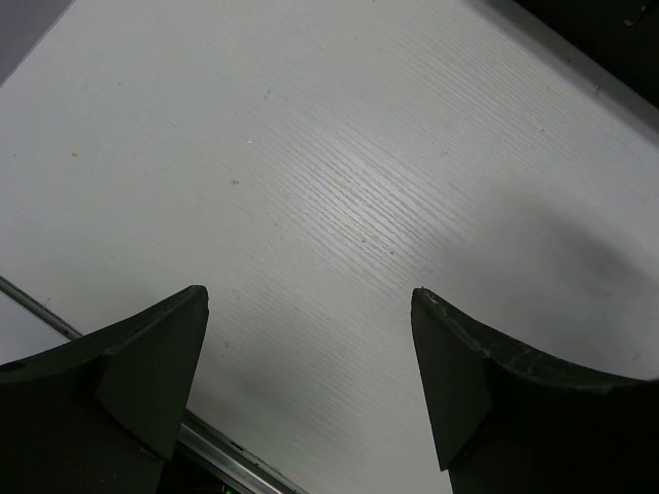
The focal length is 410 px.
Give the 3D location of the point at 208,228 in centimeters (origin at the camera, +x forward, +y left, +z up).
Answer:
(26.2, 7.3, 1.4)

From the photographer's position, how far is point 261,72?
10.63 inches

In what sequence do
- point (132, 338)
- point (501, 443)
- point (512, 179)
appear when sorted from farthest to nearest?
1. point (512, 179)
2. point (132, 338)
3. point (501, 443)

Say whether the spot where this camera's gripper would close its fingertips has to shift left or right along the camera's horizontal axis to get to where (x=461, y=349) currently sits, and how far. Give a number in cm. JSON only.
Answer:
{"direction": "right", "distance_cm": 3.8}

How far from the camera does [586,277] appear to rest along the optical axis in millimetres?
279

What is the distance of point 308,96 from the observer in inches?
10.69

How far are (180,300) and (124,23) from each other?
9.21 inches

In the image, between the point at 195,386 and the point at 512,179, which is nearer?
the point at 195,386

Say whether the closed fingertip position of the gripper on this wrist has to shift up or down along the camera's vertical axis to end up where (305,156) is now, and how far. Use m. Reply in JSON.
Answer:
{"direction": "up", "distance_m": 0.079}

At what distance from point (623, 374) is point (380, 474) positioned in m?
0.18

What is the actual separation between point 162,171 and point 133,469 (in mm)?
206

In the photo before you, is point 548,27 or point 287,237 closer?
point 287,237

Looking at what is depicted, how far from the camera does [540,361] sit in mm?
80

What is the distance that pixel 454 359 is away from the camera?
0.10m

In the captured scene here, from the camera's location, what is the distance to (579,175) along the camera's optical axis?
0.28m

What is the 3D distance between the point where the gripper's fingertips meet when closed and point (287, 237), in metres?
0.12

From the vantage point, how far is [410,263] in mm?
270

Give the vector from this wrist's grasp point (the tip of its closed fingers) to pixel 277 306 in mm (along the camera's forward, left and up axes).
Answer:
(113, 23, -19)

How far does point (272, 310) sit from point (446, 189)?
0.466 feet

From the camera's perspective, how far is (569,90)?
287 millimetres

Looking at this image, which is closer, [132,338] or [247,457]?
[132,338]

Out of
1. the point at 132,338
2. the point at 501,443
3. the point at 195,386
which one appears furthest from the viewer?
the point at 195,386

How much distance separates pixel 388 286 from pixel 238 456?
0.14 m

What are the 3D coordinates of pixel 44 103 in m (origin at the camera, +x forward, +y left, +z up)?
(0.259, 0.180, 0.096)

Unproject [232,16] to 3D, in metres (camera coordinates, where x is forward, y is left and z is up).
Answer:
(0.271, 0.060, 0.158)

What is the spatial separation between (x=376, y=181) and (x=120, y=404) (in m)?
0.22

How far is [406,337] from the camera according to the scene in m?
0.27
